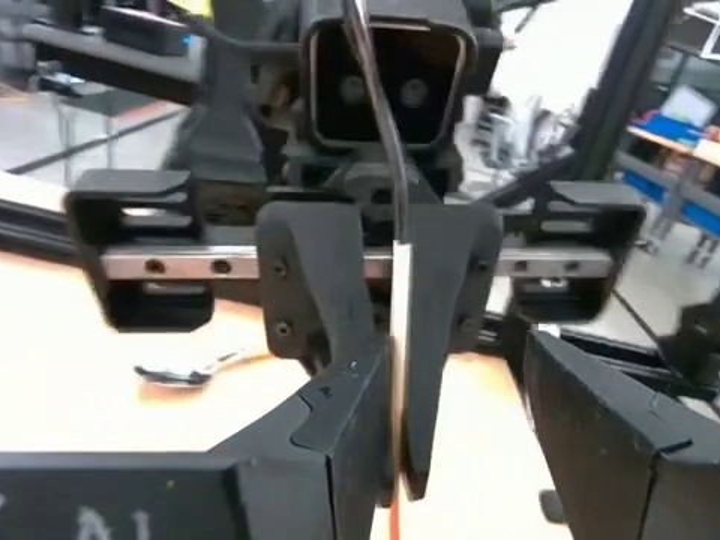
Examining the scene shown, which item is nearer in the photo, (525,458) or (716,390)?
(525,458)

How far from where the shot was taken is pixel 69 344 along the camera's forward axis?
1.358ft

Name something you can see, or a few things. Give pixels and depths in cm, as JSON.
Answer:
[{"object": "spoon", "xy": [189, 368], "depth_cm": 40.8}]

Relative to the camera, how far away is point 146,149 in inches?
130.91

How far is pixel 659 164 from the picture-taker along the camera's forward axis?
12.386 feet

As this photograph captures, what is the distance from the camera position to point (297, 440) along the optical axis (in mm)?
63

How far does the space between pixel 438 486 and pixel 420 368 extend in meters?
0.276

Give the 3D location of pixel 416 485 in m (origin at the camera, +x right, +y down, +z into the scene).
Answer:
(0.014, 0.052, 0.116)

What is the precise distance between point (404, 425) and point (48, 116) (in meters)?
4.307

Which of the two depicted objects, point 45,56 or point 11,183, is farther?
point 45,56

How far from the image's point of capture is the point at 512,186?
478 mm

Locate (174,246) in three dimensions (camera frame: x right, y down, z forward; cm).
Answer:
(-5.9, -0.7, 16.2)

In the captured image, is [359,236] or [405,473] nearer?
[405,473]

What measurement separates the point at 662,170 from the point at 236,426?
435.7 cm

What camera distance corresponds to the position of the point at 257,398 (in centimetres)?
40.4

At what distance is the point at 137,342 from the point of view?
1.420ft

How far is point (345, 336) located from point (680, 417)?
83 millimetres

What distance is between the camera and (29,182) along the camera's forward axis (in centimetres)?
63.8
